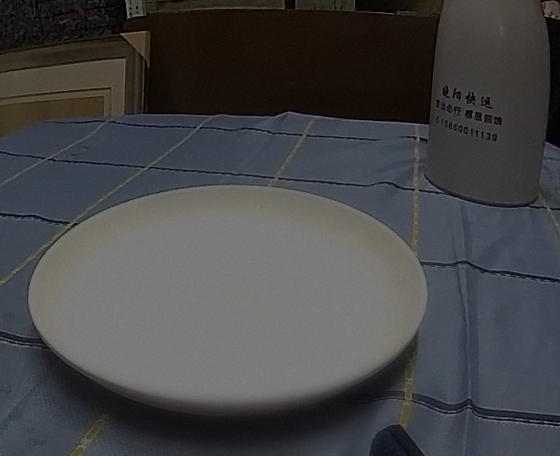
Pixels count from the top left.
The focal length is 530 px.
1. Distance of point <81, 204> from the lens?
20.3in
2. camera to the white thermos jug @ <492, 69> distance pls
19.3in
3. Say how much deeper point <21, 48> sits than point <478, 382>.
43.2in
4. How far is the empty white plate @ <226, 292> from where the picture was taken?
14.2in
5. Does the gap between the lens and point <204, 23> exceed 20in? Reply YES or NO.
YES
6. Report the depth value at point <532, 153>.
20.6in
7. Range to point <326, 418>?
10.4in
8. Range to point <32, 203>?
20.4in
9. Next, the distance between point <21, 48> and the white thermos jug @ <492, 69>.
54.3in
